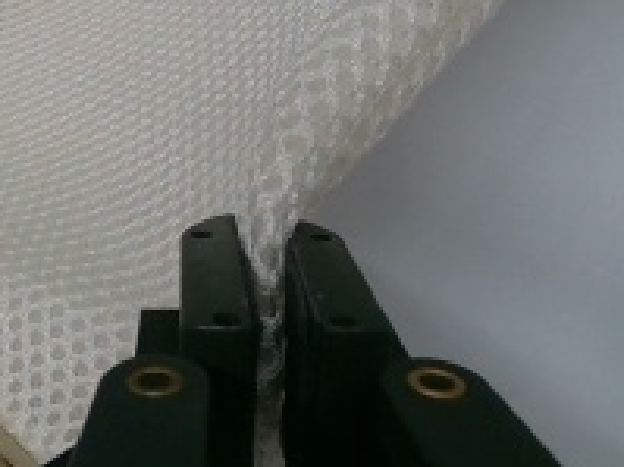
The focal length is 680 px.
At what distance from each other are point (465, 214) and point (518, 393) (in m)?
0.04

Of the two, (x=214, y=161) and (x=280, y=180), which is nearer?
(x=280, y=180)

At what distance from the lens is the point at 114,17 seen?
0.604ft

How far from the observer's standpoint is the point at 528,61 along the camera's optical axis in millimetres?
181

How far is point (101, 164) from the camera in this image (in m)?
0.17

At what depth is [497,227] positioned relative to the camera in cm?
16.4

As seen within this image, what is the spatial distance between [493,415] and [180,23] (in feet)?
0.47

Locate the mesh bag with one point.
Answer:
(51, 111)

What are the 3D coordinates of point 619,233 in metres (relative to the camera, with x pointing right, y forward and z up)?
(0.065, 0.159, 0.000)

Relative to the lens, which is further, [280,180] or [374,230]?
[374,230]

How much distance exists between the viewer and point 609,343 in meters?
0.15

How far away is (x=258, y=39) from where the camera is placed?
174mm

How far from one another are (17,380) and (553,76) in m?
0.14

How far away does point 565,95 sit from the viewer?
17.5 cm

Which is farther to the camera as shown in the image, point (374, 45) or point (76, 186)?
point (76, 186)

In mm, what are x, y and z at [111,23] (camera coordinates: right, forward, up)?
(-55, 183, 58)

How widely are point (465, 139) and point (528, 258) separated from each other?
0.109ft

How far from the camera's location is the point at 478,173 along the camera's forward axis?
6.68 inches
